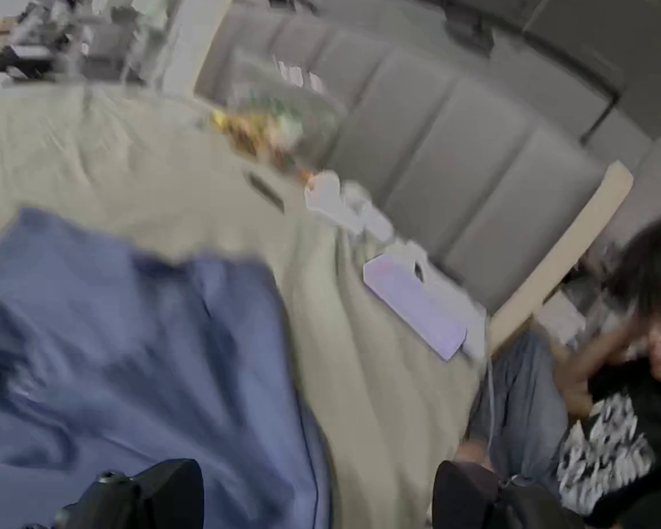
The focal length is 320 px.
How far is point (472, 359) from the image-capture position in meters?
0.444

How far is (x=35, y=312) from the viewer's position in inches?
6.32

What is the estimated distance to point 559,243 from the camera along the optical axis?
50.7cm

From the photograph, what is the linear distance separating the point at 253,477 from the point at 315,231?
0.401 m

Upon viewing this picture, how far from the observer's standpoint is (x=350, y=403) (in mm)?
257

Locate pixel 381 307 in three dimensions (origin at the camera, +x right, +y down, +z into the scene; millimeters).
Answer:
(67, 55, 422)

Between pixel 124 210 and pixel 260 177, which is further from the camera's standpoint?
pixel 260 177

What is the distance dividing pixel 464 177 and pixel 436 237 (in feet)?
0.425

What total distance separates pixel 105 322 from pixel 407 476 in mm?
256

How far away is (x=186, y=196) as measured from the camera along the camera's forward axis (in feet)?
1.310

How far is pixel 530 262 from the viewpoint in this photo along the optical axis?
536 mm

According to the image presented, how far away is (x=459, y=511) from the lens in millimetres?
75

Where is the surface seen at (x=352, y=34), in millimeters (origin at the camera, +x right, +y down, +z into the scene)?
(55, -547, 653)

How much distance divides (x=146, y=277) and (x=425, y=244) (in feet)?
1.723

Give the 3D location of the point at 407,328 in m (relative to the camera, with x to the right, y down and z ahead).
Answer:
(0.102, 0.083, 0.412)

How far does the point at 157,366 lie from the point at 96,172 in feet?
1.039

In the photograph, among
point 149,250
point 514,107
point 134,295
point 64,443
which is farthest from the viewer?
point 514,107

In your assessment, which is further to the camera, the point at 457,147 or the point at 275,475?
the point at 457,147

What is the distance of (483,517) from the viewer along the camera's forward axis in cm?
6.2

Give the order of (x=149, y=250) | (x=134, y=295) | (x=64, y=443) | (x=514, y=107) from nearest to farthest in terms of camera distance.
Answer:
(x=64, y=443), (x=134, y=295), (x=149, y=250), (x=514, y=107)

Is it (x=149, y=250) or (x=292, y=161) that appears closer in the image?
(x=149, y=250)

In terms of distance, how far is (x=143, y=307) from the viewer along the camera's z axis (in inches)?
7.60

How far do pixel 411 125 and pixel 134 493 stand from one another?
679mm
